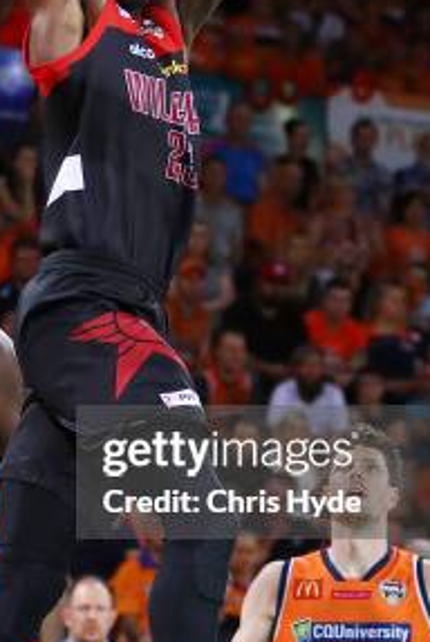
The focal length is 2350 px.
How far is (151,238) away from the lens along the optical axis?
18.2 ft

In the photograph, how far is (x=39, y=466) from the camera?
534 cm

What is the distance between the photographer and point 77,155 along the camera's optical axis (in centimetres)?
549

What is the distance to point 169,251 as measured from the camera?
221 inches

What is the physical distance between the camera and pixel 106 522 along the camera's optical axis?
18.3 feet

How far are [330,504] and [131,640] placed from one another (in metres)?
3.26

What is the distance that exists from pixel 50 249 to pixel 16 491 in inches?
24.2

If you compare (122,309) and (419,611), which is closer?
(122,309)

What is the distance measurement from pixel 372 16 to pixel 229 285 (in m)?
4.34

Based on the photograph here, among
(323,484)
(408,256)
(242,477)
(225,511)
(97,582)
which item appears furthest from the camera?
(408,256)

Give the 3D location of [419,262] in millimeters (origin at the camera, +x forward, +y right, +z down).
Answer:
(15423, 1344, -382)

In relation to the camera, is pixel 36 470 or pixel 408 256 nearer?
pixel 36 470

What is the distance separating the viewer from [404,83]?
16771 millimetres

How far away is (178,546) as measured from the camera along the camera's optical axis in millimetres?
5269

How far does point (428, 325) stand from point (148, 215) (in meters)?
9.27

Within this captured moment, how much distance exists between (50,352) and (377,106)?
10.9m

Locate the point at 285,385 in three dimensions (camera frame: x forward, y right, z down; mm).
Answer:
(12955, 388, 357)

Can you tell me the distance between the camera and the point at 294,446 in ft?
24.8

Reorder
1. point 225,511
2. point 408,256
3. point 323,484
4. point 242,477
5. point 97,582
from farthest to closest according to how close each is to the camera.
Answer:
point 408,256
point 97,582
point 323,484
point 242,477
point 225,511

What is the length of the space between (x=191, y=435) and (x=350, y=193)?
1011cm

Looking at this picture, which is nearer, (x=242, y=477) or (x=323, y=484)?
(x=242, y=477)

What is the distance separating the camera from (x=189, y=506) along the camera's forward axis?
17.5ft

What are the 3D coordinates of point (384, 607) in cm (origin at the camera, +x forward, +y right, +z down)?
(748, 54, 91)
